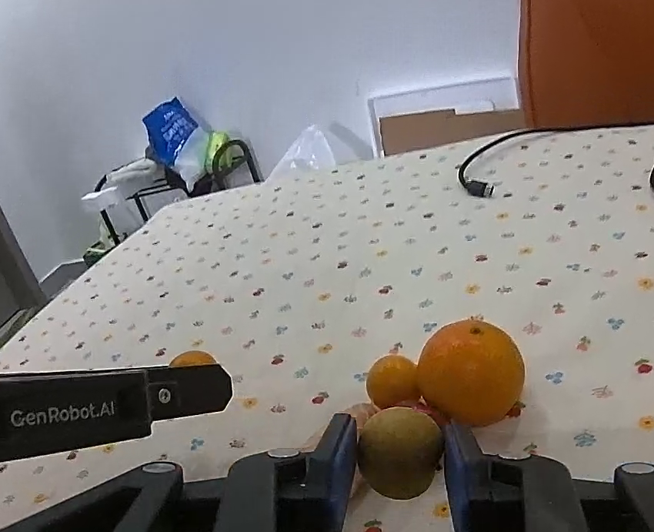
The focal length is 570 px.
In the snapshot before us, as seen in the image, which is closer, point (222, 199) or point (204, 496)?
point (204, 496)

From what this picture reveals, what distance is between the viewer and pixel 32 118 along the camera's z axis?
91.38 inches

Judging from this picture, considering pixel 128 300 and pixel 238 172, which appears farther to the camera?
pixel 238 172

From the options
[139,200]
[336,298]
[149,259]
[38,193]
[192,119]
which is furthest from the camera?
[38,193]

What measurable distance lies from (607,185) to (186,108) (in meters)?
1.870

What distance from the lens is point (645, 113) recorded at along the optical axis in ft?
1.668

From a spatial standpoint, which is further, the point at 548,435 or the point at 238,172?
the point at 238,172

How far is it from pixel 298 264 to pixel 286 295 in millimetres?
33

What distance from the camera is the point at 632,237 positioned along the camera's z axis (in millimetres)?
287

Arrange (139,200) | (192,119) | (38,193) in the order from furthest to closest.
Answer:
(38,193)
(139,200)
(192,119)

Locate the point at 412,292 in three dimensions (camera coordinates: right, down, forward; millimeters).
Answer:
(46, 14, 309)

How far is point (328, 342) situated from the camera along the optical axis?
29.3 cm

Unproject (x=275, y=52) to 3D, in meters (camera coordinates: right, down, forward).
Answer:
(-0.178, -0.688, 1.773)

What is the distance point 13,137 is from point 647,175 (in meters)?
2.773

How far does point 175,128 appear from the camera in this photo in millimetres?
1886

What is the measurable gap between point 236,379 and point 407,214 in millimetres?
176

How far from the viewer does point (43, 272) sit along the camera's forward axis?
107.25 inches

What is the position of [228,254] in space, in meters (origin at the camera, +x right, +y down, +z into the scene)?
(-0.076, -0.009, 0.441)

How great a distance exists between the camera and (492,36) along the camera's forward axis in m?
1.511

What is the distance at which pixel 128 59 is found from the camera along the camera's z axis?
1989 millimetres

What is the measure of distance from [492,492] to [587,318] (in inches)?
6.90

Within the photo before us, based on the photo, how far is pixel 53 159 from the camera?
2.396 metres

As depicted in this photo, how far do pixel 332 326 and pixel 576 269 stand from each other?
13.2cm
